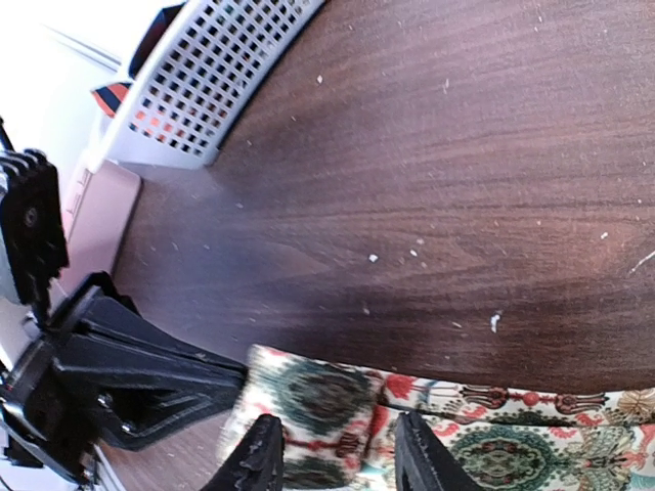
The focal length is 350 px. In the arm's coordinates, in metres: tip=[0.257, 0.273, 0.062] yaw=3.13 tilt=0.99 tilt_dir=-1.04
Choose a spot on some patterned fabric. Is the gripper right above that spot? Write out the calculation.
Patterned fabric: at (321, 399)
Where the gripper would land: (418, 411)
Gap right in the picture ~ -0.014 m
Gap up in the picture ~ 0.009 m
Picture right, in the arm's axes = (cos(yaw), sin(yaw)) = (cos(3.13), sin(3.13)) = (-1.000, 0.012)
Picture up, in the arm's axes = (-sin(yaw), cos(yaw)) = (-0.012, -1.000)
Move = gap right * picture right + gap up * picture up = -0.014 * (-1.000, 0.012) + 0.009 * (-0.012, -1.000) = (0.014, -0.009) m
New position = tip + move = (0.257, 0.273) + (0.014, -0.009) = (0.271, 0.264) m
Length of the move = sqrt(0.014**2 + (-0.009)**2) = 0.017 m
Lined up (within 0.02 m)? 0.017 < 0.02, so yes
